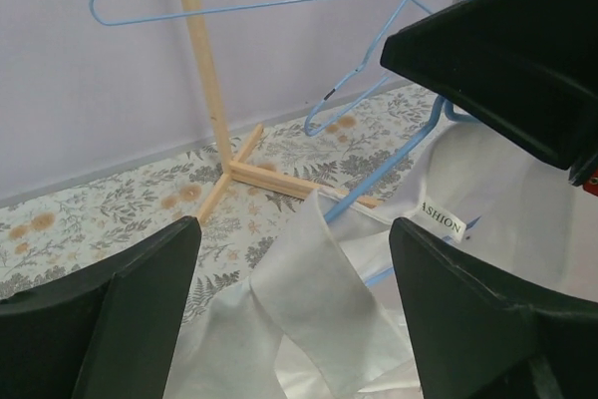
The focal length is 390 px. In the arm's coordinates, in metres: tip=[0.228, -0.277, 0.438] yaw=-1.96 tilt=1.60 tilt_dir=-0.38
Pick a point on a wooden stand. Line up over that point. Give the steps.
Wooden stand: pixel (196, 33)
Going straight down, the gripper lands at: (293, 254)
Gap right in the image ≈ -0.135 m
Gap up in the image ≈ 0.395 m
Image right, in the arm's axes = (cos(yaw), sin(yaw)) = (cos(-1.96), sin(-1.96)) = (-0.379, -0.925)
Image up, in the arm's axes = (-sin(yaw), cos(yaw)) = (0.925, -0.379)
Move = gap right * image right + gap up * image up = -0.135 * (-0.379, -0.925) + 0.395 * (0.925, -0.379) = (0.417, -0.025) m
New position = tip + move = (0.228, -0.277) + (0.417, -0.025) = (0.645, -0.302) m
Distance to move = sqrt(0.417^2 + (-0.025)^2) = 0.418 m
Lined up before moving (within 0.02 m)? 0.418 >= 0.02, so no
